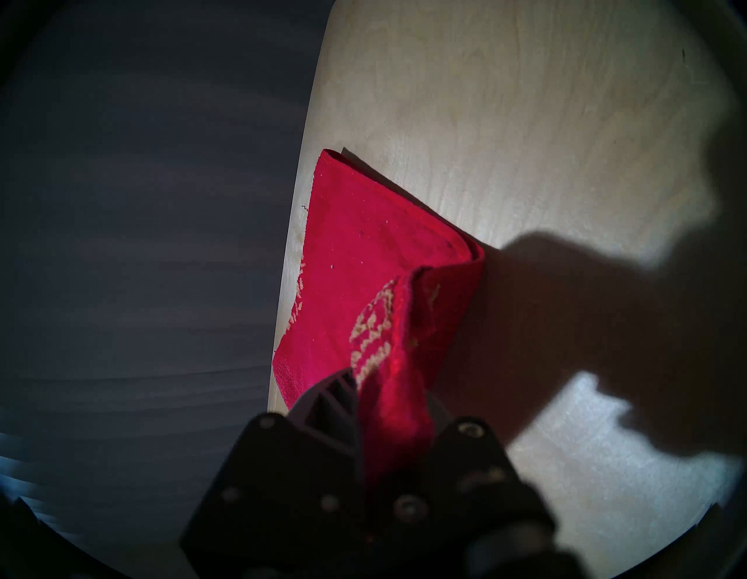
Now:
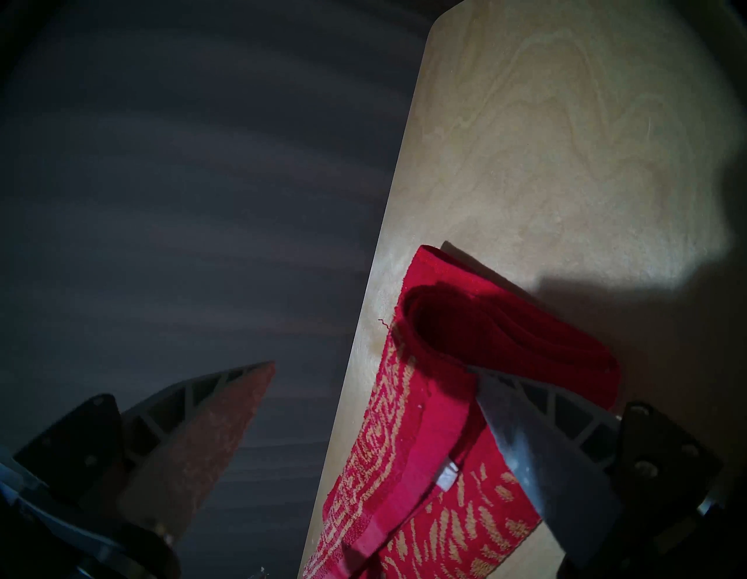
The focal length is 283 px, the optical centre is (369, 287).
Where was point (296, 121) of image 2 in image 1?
[241, 69]
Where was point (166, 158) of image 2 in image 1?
[127, 111]
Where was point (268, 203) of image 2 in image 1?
[218, 145]
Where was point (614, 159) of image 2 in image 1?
[387, 99]
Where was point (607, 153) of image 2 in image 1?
[385, 96]
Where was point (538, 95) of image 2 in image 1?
[367, 64]
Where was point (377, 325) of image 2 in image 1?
[298, 223]
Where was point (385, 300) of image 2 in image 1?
[301, 204]
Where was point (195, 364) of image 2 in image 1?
[164, 296]
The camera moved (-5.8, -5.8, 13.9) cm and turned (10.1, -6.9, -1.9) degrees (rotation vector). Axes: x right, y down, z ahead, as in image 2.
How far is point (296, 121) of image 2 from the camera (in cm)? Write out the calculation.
Same point in image 1: (241, 69)
Lens distortion: too large to triangulate
Depth by eye ≈ 66.2 cm
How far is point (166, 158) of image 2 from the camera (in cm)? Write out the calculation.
Same point in image 1: (127, 111)
Lens distortion: too large to triangulate
Depth by eye ≈ 58.7 cm
